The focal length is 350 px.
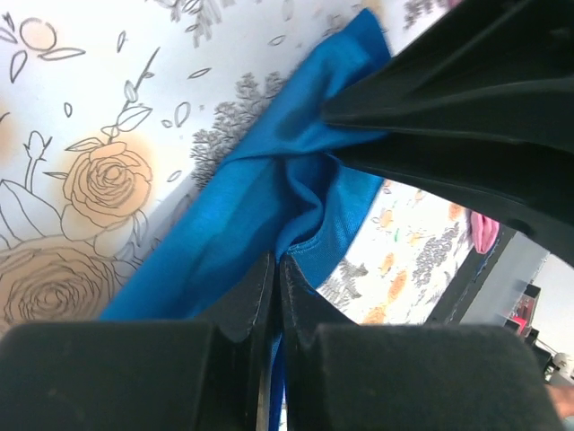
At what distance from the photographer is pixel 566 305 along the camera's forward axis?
1065 mm

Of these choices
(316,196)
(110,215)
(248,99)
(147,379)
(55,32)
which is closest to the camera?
(147,379)

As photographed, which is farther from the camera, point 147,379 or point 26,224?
point 26,224

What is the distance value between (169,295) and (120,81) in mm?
77

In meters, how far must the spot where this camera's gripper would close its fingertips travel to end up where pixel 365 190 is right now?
0.064

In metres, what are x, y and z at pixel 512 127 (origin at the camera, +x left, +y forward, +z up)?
(-0.063, 0.095, 0.025)

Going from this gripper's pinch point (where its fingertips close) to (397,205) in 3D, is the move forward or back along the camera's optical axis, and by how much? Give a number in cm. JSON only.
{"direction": "forward", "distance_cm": 10.0}

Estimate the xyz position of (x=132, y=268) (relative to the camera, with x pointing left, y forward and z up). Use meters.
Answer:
(0.054, 0.129, -0.018)

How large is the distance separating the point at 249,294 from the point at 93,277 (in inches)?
2.40

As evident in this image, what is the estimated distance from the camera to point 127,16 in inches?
3.97

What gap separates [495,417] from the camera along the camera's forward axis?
0.092 feet

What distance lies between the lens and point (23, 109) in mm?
92

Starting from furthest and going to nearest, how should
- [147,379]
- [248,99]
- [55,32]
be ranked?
[248,99] → [55,32] → [147,379]

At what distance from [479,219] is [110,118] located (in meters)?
0.355

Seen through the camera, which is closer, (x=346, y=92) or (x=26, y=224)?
(x=26, y=224)

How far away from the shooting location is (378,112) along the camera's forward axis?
126 millimetres

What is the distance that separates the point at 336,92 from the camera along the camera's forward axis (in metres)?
0.149

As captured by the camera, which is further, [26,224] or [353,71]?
[353,71]

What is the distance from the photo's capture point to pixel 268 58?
0.137 metres

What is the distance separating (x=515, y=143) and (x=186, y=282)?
12.6 cm

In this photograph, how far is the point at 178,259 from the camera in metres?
0.133

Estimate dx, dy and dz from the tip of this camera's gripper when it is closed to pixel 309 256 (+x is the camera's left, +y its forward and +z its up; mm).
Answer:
(-16, 18, 0)

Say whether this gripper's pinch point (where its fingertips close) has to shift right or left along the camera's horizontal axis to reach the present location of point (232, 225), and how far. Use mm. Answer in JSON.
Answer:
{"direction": "left", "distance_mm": 18}

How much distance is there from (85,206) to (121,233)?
1.6 centimetres

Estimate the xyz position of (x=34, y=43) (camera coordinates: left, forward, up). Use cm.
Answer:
(6.3, 8.9, 4.5)

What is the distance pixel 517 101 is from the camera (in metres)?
0.089

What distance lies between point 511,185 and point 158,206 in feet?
0.385
